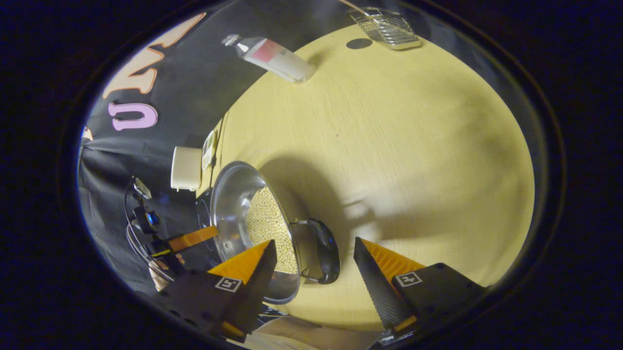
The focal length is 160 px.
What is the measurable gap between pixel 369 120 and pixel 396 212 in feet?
0.43

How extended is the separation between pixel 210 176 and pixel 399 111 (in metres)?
0.67

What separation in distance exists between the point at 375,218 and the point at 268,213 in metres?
0.19

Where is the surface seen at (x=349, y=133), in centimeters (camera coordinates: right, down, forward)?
(5.1, -7.0, 19.7)

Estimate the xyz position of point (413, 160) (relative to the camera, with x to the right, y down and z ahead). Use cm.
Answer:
(11.2, -2.4, 14.6)

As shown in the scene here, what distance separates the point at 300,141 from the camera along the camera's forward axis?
25.1cm

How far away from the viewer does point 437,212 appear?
123 millimetres

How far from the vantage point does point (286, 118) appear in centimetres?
27.9

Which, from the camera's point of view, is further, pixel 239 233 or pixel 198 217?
pixel 198 217

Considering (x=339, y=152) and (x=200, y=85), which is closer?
(x=339, y=152)

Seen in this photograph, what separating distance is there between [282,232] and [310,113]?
0.769ft

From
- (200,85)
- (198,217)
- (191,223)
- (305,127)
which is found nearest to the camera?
(305,127)

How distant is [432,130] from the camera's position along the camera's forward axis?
0.13 meters

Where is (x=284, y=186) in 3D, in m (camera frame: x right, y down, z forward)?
(-0.044, 0.014, 0.251)

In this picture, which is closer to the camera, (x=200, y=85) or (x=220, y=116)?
(x=200, y=85)

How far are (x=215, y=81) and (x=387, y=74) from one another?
471 millimetres

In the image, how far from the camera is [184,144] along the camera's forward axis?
59.1 cm

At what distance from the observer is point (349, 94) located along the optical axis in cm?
19.9

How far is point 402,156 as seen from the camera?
0.505 feet

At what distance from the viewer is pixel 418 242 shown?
0.13m

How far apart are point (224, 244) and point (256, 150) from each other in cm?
26.9

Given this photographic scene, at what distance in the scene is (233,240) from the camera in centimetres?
31.8

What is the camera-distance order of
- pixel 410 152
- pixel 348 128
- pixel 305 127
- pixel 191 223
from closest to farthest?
pixel 410 152
pixel 348 128
pixel 305 127
pixel 191 223
